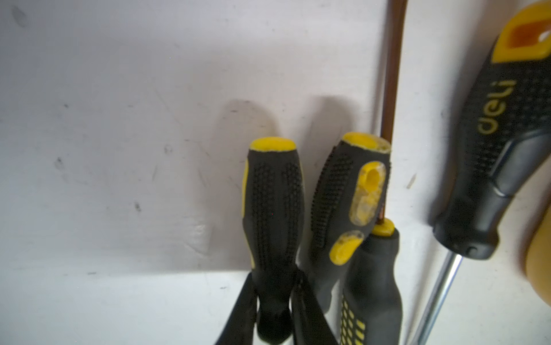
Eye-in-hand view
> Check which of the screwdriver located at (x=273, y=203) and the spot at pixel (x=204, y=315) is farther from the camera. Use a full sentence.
Given the screwdriver located at (x=273, y=203) and the spot at pixel (x=204, y=315), the farther one from the lens is the spot at pixel (x=204, y=315).
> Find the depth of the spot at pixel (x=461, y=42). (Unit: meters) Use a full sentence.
From where the picture was taken, the spot at pixel (x=461, y=42) is about 0.080 meters away.
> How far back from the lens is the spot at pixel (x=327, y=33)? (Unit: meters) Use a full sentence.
From the viewpoint of this photo, the spot at pixel (x=327, y=33) is 0.074 meters away.
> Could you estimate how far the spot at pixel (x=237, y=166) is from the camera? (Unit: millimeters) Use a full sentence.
From the viewpoint of this photo, the spot at pixel (x=237, y=166) is 86 millimeters away.
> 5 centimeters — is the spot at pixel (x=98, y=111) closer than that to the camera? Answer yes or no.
No
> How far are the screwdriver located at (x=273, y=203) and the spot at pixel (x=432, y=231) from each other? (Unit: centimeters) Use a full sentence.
A string stretched from the screwdriver located at (x=273, y=203) to the spot at pixel (x=432, y=231) would measure 9.8 centimeters.
